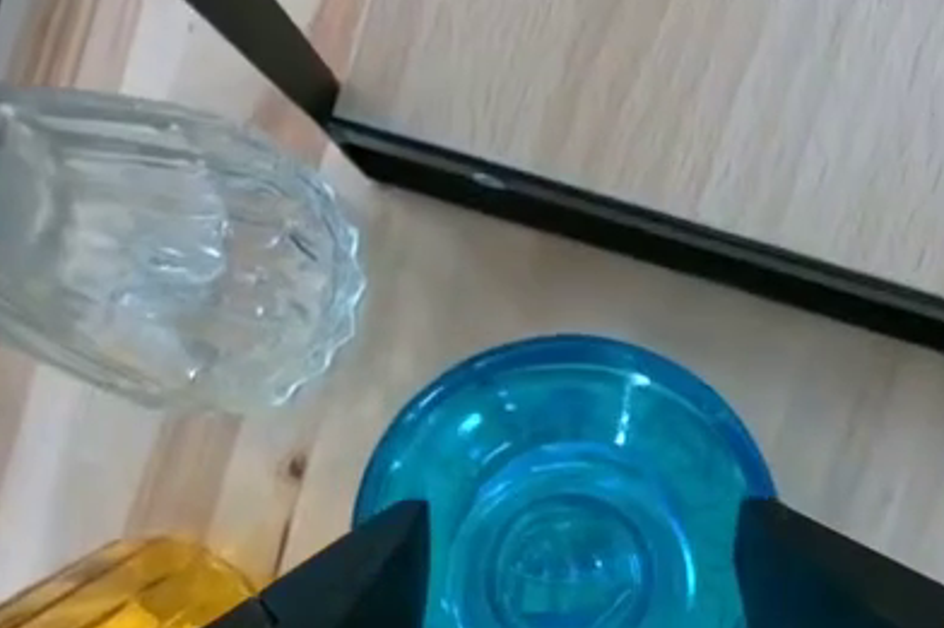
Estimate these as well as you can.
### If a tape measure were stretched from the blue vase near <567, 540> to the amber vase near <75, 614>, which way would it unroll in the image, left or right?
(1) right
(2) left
2

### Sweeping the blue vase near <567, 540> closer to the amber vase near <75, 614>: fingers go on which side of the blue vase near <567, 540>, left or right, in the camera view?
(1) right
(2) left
1

